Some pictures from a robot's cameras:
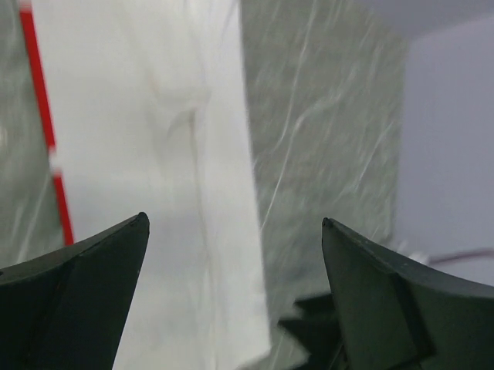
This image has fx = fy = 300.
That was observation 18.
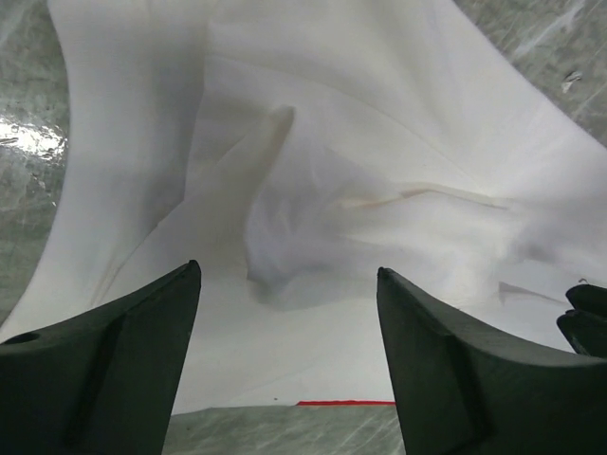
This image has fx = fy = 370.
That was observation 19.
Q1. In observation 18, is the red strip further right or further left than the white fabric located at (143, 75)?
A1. left

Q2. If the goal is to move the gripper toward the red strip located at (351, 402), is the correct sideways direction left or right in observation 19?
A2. right

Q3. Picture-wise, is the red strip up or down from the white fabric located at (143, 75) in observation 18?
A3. up

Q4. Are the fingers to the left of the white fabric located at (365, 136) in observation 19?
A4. yes

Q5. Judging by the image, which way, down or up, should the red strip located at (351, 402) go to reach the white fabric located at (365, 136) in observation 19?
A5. up

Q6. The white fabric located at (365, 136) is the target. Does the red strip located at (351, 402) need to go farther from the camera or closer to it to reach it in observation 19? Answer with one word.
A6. closer

